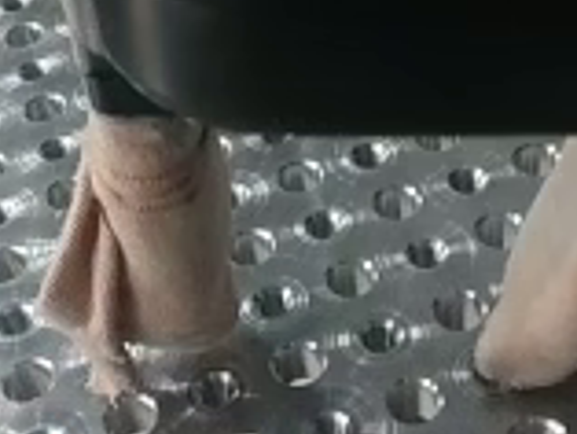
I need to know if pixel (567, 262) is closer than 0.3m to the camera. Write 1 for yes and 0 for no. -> 1
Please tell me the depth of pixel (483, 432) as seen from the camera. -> I'd say 17cm.
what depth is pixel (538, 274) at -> Approximately 15cm.
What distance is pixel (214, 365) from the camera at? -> Pixel (214, 365) sits about 18cm away.
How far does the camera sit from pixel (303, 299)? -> About 19cm.
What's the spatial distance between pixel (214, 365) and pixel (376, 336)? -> Just about 3cm.
